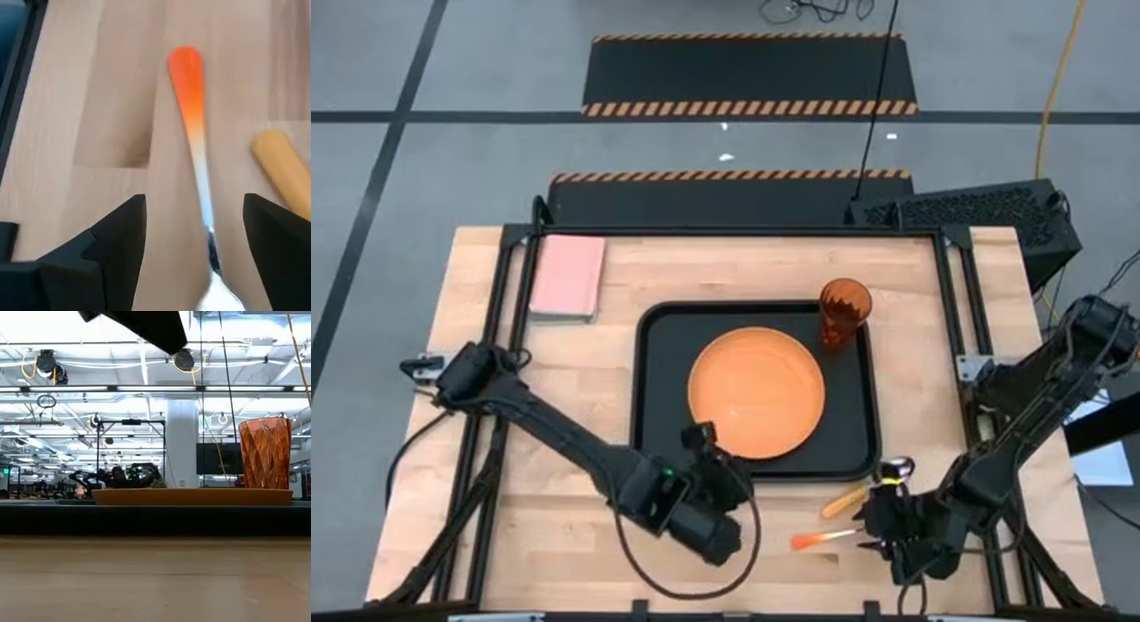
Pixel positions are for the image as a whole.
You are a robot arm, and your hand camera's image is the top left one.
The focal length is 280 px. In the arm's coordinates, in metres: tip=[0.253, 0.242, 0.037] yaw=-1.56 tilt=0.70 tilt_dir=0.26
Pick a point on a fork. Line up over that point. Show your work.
Fork: at (186, 95)
Going straight down, the gripper lands at: (204, 215)
Gap right in the picture: about -0.007 m
Gap up in the picture: about 0.071 m
Picture right, in the arm's axes = (cos(yaw), sin(yaw)) = (cos(-1.56), sin(-1.56)) = (0.011, -1.000)
Picture up, in the arm's axes = (-sin(yaw), cos(yaw)) = (1.000, 0.011)
Move = gap right * picture right + gap up * picture up = -0.007 * (0.011, -1.000) + 0.071 * (1.000, 0.011) = (0.071, 0.008) m
New position = tip + move = (0.253, 0.242) + (0.071, 0.008) = (0.324, 0.250) m
Distance to move = sqrt(0.071^2 + 0.008^2) = 0.071 m
Lined up before moving (within 0.02 m)? 0.071 >= 0.02, so no
